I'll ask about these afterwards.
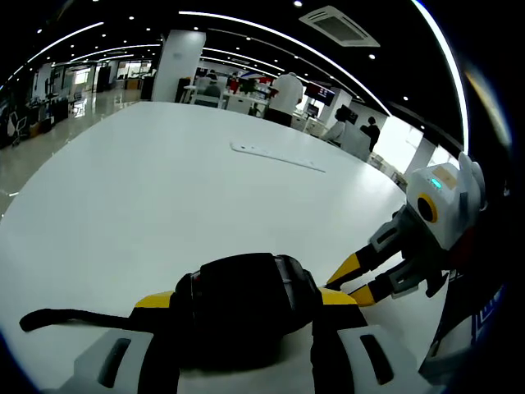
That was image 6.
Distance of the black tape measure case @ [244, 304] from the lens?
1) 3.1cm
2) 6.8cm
2
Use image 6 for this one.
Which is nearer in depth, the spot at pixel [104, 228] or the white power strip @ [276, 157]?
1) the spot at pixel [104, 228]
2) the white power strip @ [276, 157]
1
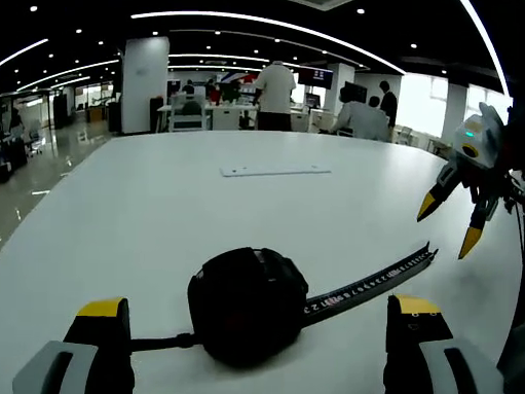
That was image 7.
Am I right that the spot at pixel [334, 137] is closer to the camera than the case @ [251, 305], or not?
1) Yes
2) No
2
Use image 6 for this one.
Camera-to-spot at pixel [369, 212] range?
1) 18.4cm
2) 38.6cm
2
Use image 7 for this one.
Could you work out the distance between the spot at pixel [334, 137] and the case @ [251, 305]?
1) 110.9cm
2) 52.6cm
1
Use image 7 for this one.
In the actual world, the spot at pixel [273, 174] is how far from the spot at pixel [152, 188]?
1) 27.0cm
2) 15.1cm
1
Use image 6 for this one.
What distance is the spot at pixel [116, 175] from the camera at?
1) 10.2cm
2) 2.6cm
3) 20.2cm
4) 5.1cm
3
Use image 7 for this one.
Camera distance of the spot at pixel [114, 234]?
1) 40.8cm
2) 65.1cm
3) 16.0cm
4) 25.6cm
4
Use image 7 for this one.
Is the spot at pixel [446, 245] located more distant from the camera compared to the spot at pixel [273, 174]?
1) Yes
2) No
2
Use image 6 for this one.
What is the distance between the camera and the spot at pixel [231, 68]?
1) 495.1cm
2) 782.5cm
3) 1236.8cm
1
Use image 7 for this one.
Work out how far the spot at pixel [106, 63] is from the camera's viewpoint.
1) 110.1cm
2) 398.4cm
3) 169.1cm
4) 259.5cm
2
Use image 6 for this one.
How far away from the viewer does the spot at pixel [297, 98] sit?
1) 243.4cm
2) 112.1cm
1
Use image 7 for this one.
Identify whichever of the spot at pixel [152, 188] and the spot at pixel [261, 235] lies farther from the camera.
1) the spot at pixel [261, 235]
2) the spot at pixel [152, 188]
2
